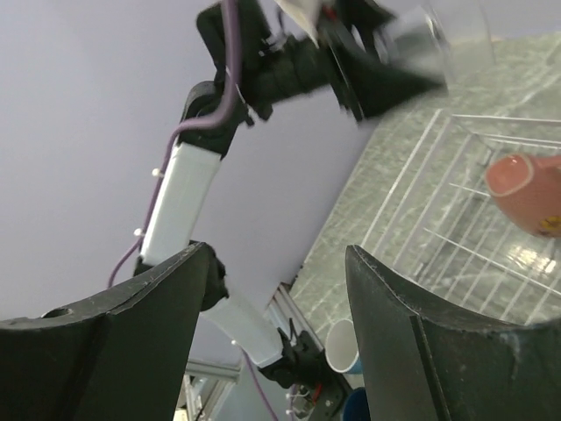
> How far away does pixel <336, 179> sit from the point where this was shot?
94.0 centimeters.
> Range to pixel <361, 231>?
77.9 centimeters.
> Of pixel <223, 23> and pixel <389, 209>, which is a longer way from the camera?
Pixel <389, 209>.
